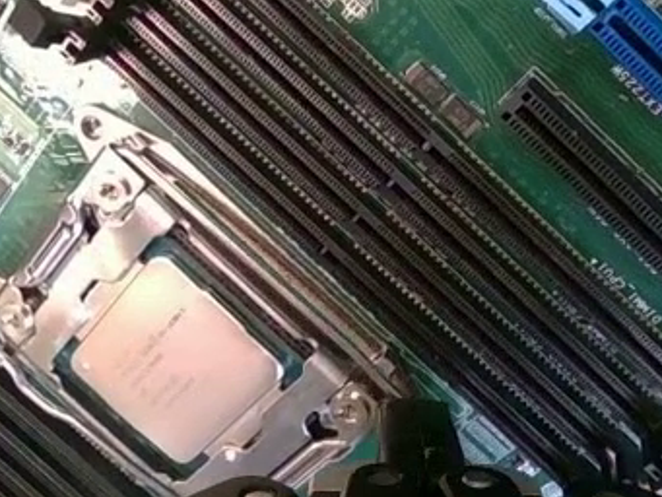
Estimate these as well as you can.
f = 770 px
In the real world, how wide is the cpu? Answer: 4.1 cm
